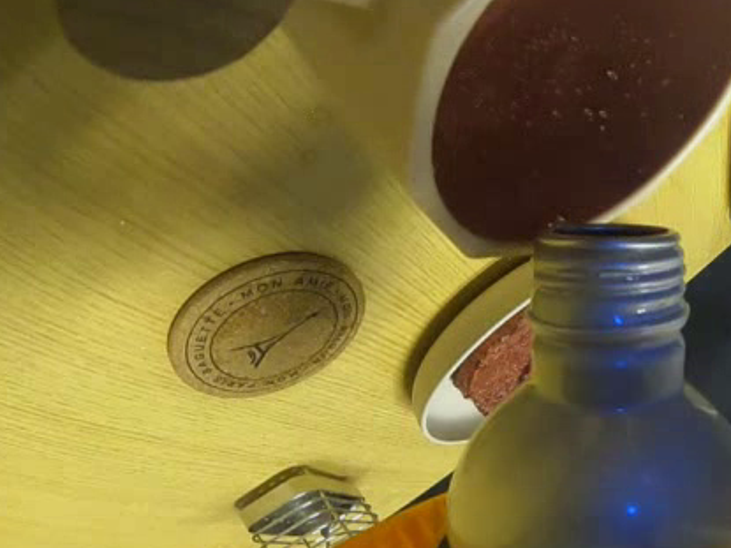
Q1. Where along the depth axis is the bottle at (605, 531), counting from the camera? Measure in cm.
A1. 7.9 centimetres

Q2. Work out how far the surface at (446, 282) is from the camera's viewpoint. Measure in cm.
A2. 28.8 centimetres

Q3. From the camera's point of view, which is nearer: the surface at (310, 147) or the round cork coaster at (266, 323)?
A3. the surface at (310, 147)

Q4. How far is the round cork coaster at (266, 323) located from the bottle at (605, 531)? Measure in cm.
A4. 17.2 centimetres

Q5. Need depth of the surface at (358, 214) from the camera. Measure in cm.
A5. 22.2 centimetres

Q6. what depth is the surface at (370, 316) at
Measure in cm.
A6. 27.8 centimetres

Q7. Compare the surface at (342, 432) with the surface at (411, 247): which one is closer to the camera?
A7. the surface at (411, 247)

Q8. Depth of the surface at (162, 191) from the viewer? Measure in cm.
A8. 16.8 centimetres

